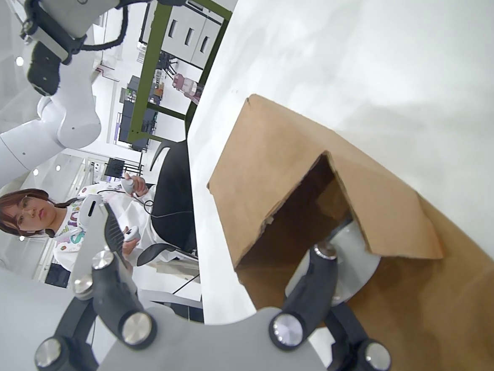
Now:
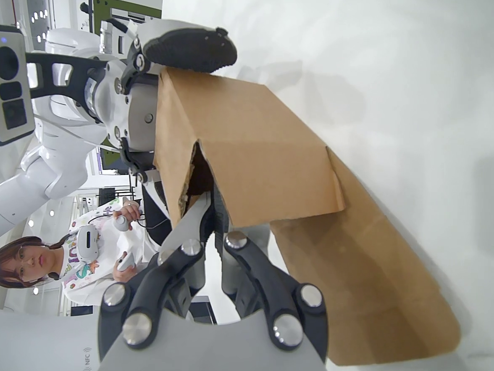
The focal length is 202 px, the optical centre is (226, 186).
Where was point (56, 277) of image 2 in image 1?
[52, 235]
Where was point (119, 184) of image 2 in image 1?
[129, 159]
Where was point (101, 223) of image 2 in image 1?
[109, 196]
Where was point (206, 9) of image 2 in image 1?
[288, 35]
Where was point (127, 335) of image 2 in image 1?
on the gripper
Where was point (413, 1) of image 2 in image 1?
out of view
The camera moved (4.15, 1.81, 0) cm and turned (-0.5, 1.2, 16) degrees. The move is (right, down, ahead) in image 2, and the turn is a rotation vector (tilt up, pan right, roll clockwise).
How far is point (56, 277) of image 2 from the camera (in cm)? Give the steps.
Match in image 1: (52, 235)
Lens distortion: too large to triangulate
Estimated depth ≈ 79.2 cm
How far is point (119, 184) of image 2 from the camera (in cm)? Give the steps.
Match in image 1: (129, 159)
Lens distortion: small
Without the rotation = (129, 159) rotated by (0.5, -1.2, -16) degrees = (120, 186)
Parallax in y = 186 - 184 = 2 px, too small to triangulate
Estimated depth ≈ 464.0 cm
